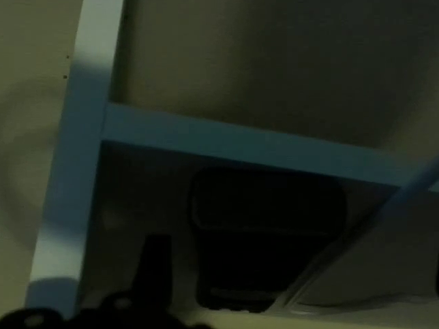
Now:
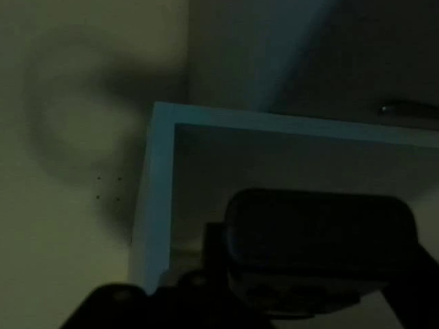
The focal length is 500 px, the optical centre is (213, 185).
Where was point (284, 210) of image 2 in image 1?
moved
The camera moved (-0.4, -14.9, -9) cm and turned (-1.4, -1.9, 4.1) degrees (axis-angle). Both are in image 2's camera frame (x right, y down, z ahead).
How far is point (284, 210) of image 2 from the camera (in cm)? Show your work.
Match in image 1: it moved, so can't triangulate
Depth: about 13.2 cm
